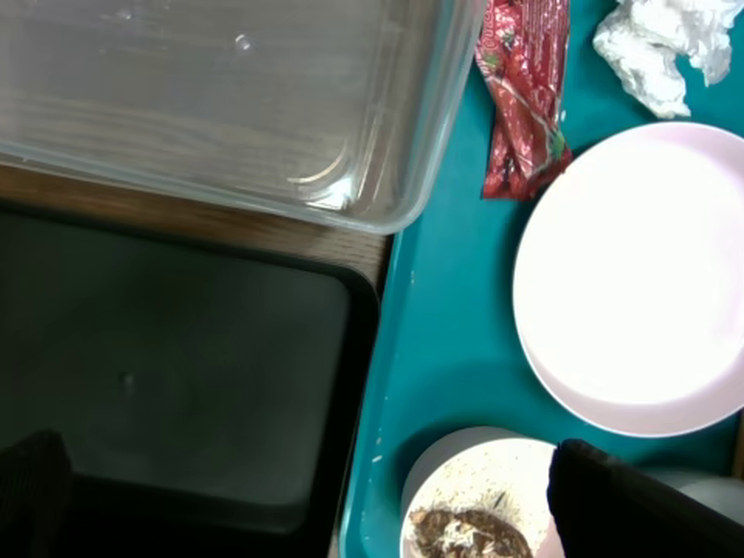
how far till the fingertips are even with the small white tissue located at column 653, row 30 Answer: Roughly 0.230 m.
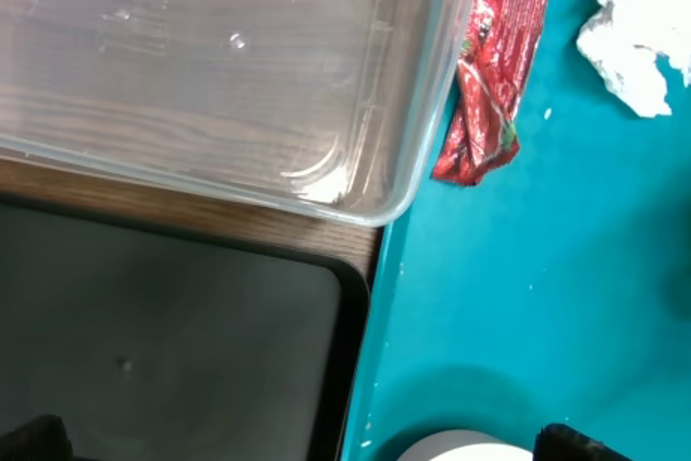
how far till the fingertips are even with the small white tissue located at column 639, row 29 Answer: Roughly 0.231 m.
